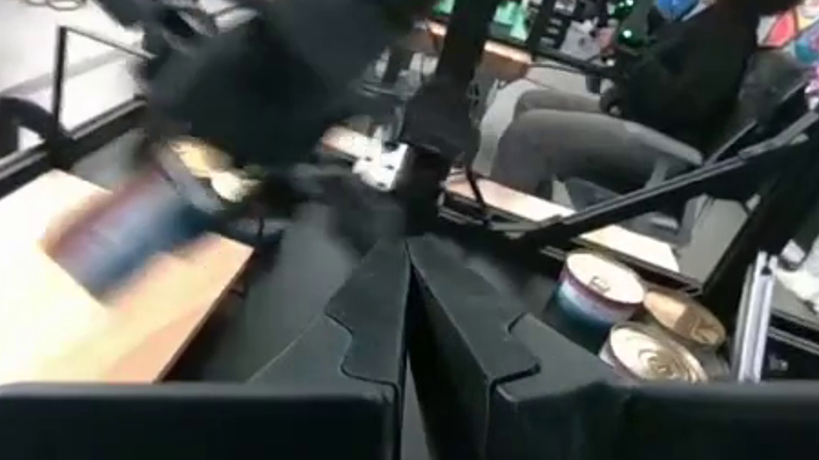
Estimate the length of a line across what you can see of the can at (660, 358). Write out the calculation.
Physical size: about 9.4 cm
Edge pixels: (605, 340), (706, 374)
Size in the image = sqrt((706 - 605)^2 + (374 - 340)^2) = 107 px
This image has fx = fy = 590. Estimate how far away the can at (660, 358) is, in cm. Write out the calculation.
Distance = focal length * physical size / size in the image = 590 * 9.4 / 107 = 51.8 cm
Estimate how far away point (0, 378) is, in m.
0.340
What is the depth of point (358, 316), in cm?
7.3
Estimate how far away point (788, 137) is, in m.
0.579
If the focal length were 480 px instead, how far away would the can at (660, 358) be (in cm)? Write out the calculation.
Distance = focal length * physical size / size in the image = 480 * 9.4 / 107 = 42.2 cm
